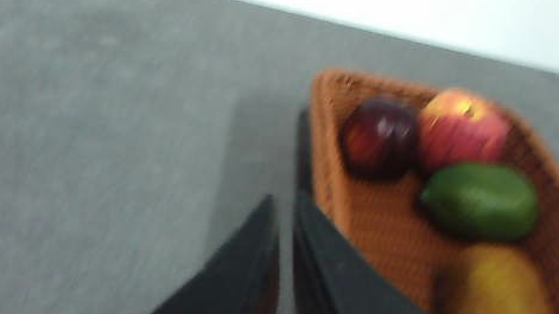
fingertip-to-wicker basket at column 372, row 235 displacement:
6 centimeters to the right / 16 centimeters down / 21 centimeters forward.
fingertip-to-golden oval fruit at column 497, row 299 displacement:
11 centimeters to the right / 14 centimeters down / 13 centimeters forward.
